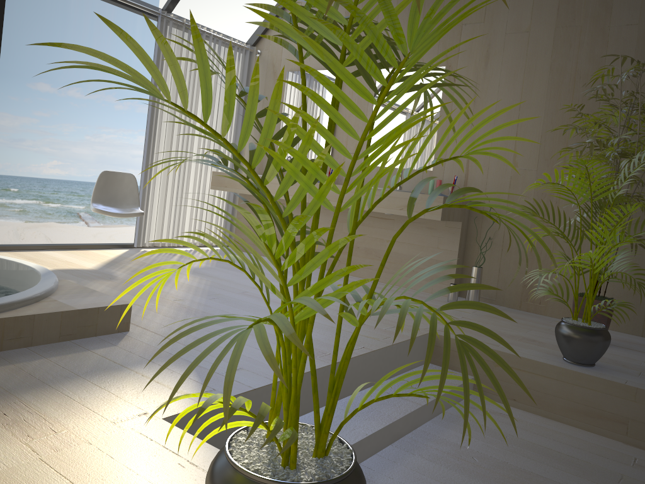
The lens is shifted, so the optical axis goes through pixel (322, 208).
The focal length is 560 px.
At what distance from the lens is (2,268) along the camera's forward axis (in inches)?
117

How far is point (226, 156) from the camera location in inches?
37.8

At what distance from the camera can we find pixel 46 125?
13.8 metres

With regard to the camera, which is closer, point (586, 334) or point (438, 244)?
point (586, 334)

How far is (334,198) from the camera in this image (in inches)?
179

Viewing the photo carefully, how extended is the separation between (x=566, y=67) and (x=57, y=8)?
43.4 ft

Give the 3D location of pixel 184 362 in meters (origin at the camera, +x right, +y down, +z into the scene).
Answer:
(-0.53, 0.59, 2.14)

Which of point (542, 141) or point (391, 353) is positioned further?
point (542, 141)

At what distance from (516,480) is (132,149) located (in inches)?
567

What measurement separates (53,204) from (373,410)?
13.6m

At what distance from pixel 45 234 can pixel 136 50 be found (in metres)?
14.9

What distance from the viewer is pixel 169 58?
2.47 feet

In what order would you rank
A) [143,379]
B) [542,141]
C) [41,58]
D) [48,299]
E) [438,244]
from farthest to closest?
[41,58] → [438,244] → [542,141] → [48,299] → [143,379]

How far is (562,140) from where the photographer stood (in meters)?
4.03

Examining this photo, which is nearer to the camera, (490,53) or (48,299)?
(48,299)

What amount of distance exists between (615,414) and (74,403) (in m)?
2.30

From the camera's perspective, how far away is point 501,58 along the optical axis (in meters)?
4.32

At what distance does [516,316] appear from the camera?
3906mm

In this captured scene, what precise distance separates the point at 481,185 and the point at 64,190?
12489 millimetres

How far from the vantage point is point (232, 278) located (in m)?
4.06

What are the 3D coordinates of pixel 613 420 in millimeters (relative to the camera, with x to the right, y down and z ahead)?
(1340, 972, 2565)

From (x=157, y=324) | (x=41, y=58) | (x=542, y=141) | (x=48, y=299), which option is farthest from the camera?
(x=41, y=58)

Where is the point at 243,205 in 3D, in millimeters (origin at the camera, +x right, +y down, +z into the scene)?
(-805, -28, 5681)
